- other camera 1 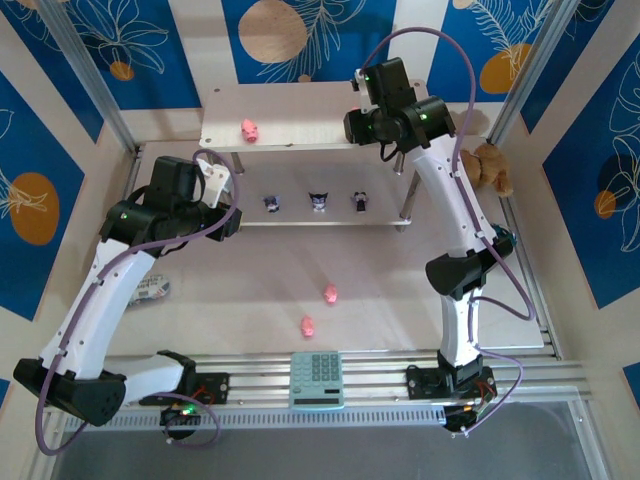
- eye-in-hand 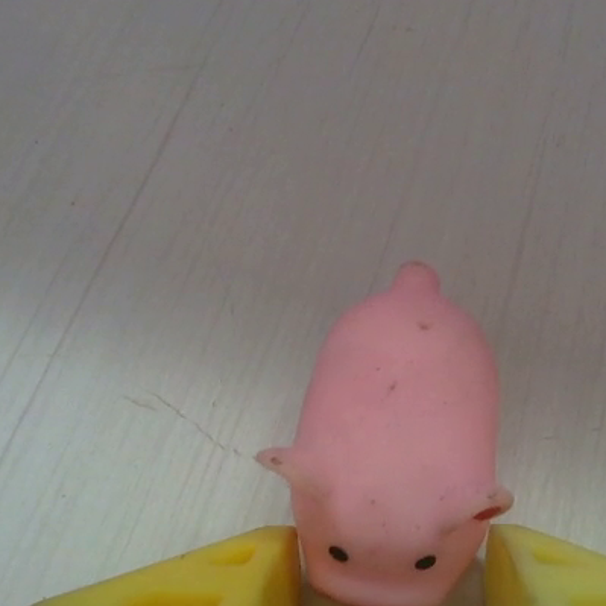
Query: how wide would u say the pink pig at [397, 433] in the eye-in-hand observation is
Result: 30 mm
